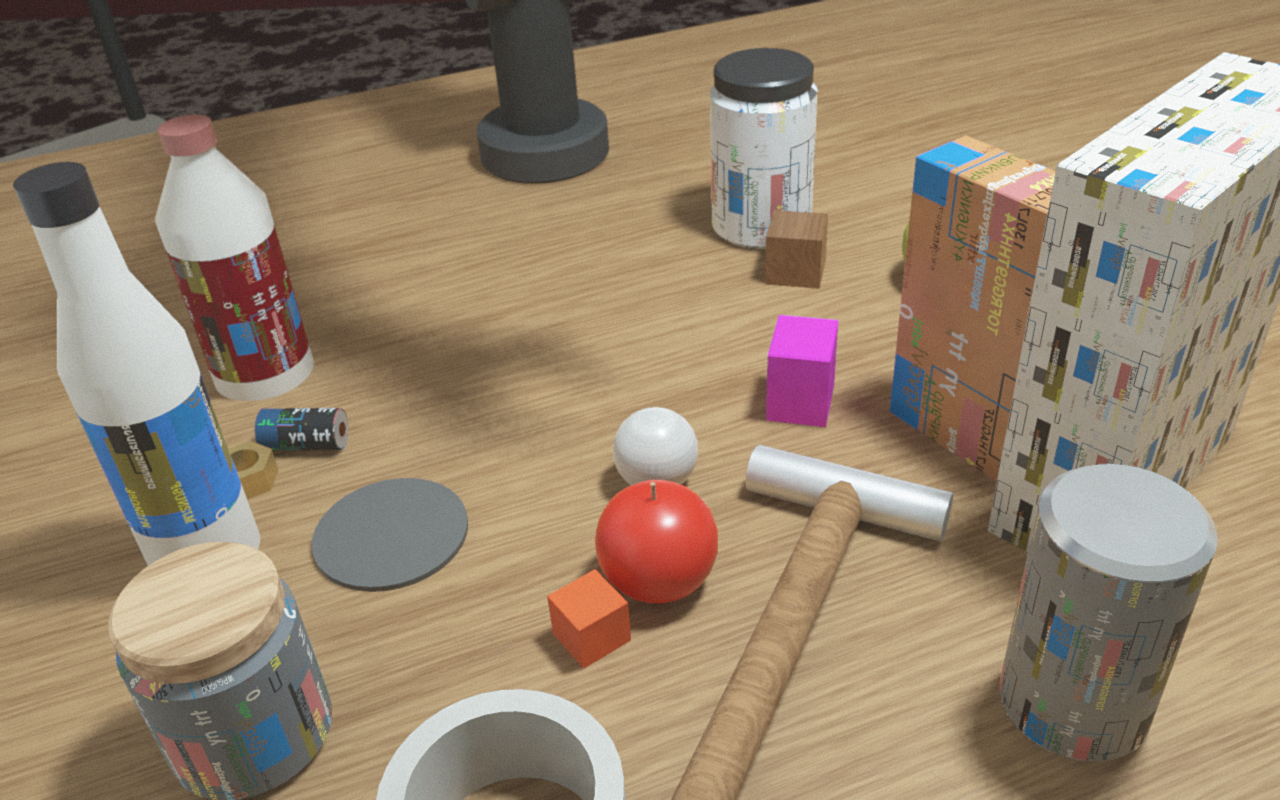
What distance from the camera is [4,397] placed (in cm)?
75.5

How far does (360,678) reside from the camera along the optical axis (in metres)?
0.547

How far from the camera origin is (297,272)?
867 millimetres

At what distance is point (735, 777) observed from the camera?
0.469 meters

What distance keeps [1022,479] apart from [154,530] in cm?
44.8

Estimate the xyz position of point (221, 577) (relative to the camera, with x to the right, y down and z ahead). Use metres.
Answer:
(-0.179, 0.076, 0.473)

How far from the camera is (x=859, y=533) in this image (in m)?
0.607

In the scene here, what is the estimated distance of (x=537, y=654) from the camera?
1.814 feet

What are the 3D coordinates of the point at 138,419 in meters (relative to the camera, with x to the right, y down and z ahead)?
(-0.240, 0.009, 0.531)

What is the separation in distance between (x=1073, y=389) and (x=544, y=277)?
433 mm

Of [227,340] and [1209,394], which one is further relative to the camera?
[227,340]

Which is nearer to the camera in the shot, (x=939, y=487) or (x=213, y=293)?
(x=939, y=487)

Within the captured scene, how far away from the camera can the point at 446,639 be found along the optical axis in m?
0.564

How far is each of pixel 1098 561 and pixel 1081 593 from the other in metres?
0.018

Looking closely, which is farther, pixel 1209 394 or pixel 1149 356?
pixel 1209 394

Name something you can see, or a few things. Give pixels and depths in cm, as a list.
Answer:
- box (1150, 291): 46.6 cm
- hammer (798, 598): 53.9 cm

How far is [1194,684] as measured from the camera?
51.7 centimetres

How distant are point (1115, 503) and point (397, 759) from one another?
12.11 inches
